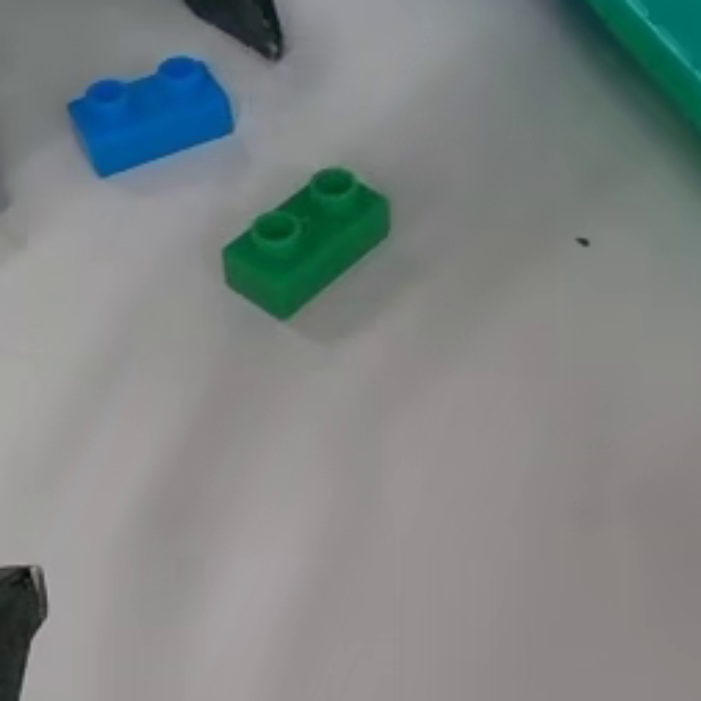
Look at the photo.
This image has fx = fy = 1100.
Asked which side of the green block at pixel [306, 242] the blue block at pixel [139, 123] is on, which answer would be a lie, left or right? Format: JSON
Answer:
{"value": "right"}
If the blue block at pixel [139, 123] were in the middle of the frame, which direction, left or right, would the camera turn to put the green block at pixel [306, 242] there instead? Format: JSON
Answer:
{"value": "right"}
